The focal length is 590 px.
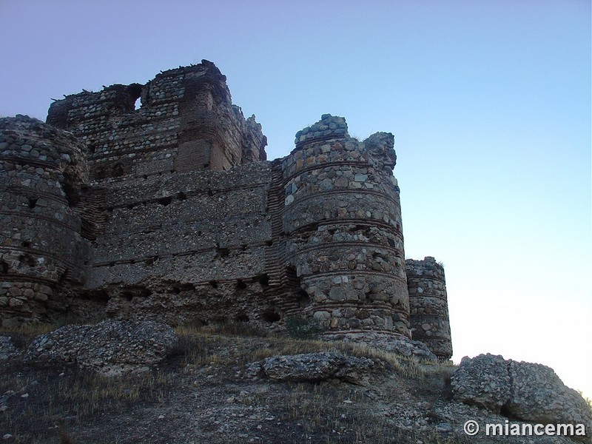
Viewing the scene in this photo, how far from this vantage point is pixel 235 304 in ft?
42.7

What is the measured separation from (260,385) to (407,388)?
2.09 metres

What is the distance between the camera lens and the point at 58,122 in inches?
758

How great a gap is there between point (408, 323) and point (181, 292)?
5148 millimetres

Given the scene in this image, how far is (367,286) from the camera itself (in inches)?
460

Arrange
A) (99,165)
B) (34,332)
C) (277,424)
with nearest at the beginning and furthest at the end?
(277,424), (34,332), (99,165)

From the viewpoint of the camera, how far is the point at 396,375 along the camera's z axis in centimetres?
889

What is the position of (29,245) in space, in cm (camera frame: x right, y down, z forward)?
(-596, 52, 1323)

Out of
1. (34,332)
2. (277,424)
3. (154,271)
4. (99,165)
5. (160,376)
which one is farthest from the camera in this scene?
(99,165)

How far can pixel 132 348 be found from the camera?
9391 mm

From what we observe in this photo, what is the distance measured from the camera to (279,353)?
9352 millimetres

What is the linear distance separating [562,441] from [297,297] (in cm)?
622

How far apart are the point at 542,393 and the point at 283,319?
5.75 meters

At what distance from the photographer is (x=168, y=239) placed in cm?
1407

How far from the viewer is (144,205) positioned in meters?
14.9

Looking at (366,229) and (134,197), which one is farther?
(134,197)

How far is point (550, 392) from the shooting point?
25.7 ft

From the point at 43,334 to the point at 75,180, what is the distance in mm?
5436

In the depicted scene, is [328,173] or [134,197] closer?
[328,173]

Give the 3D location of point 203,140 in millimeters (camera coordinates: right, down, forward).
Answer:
(-2706, -2382, 17203)

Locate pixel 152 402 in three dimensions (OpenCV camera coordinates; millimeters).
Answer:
(-1883, 2370, 7766)

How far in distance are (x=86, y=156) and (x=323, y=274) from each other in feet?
24.8
